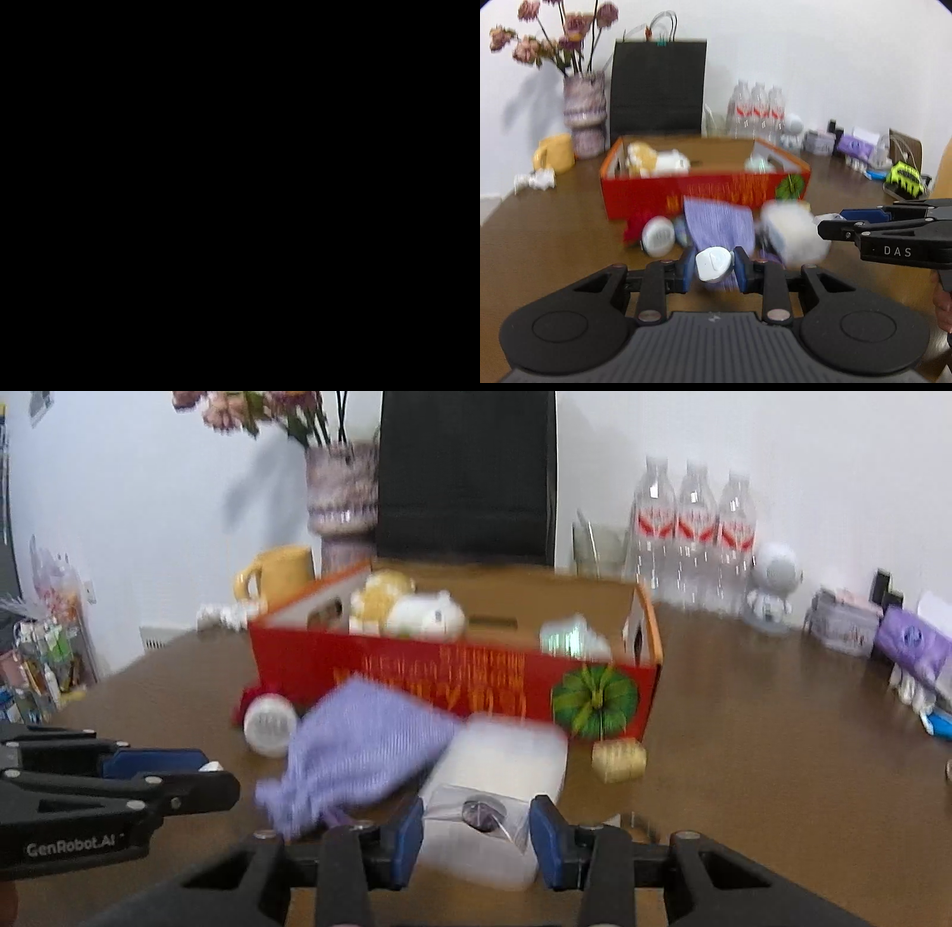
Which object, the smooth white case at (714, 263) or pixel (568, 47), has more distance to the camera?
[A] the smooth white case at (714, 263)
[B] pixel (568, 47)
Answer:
[B]
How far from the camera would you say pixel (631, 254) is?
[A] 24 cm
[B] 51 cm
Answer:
[A]
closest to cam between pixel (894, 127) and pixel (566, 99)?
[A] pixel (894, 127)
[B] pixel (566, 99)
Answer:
[B]
